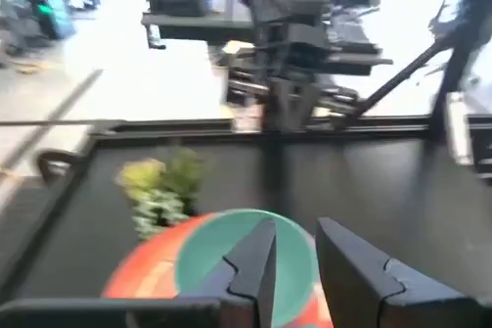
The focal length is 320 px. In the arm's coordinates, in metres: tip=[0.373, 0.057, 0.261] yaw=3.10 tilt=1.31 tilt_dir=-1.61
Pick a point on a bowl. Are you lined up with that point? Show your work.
Bowl: at (210, 248)
Going straight down, the gripper lands: below the image
Gap right in the image ≈ -0.081 m
Gap up in the image ≈ 0.179 m
Image right, in the arm's axes = (cos(yaw), sin(yaw)) = (cos(3.10), sin(3.10)) = (-0.999, 0.042)
Image up, in the arm's axes = (-sin(yaw), cos(yaw)) = (-0.042, -0.999)
Move = gap right · image right + gap up · image up = -0.081 · (-0.999, 0.042) + 0.179 · (-0.042, -0.999) = (0.073, -0.182) m
New position = tip + move = (0.373, 0.057) + (0.073, -0.182) = (0.446, -0.125) m
Length of the move = √(0.073² + (-0.182)²) = 0.196 m
Lined up (within 0.02 m)? 0.196 ≥ 0.02, so no
